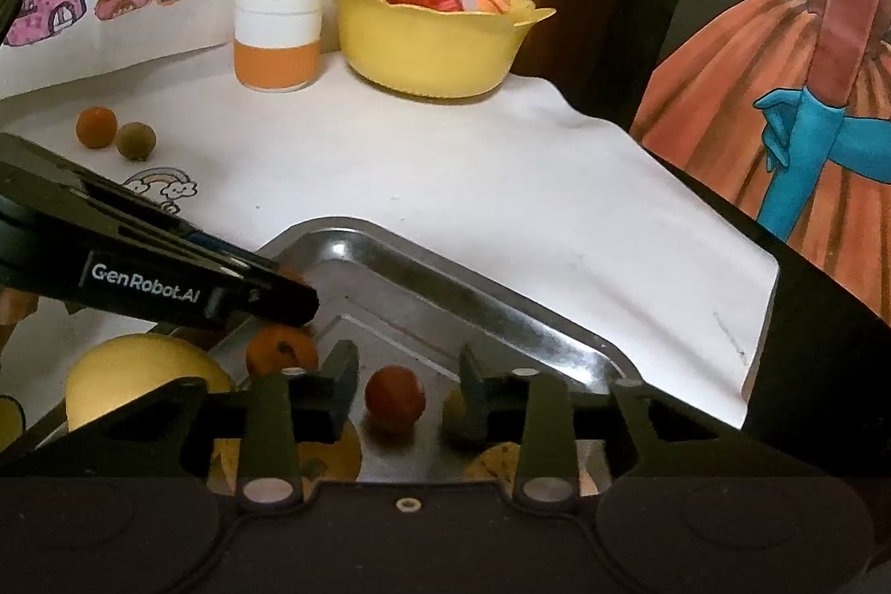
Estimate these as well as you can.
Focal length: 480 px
Query: Should a planner that only sees the right half of the picture be able to grasp the tan round fruit @ (121, 370)?
Result: No.
Query: To drag the orange ball-like fruit @ (394, 395) away from the tan round fruit @ (121, 370), should I pull it rightward in the picture?
Result: Yes.
